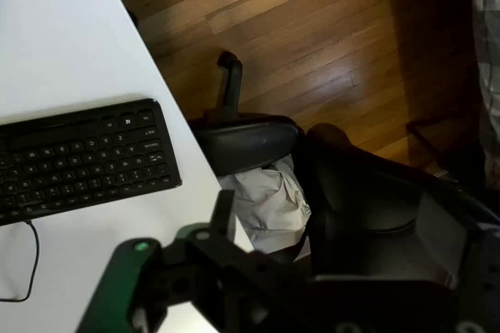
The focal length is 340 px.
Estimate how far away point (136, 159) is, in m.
0.48
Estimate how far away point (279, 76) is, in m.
1.23
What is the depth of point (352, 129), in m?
1.39
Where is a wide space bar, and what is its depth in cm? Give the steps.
Pixel: (55, 135)
Edges: (8, 144), (97, 127)
Span in the image = √((97 - 8)² + (144 - 127)²) = 91 px
Real span ≈ 11.2 cm
Distance from the camera = focal length · real span / span in the image = 340 · 11.2 / 91 = 41.8 cm
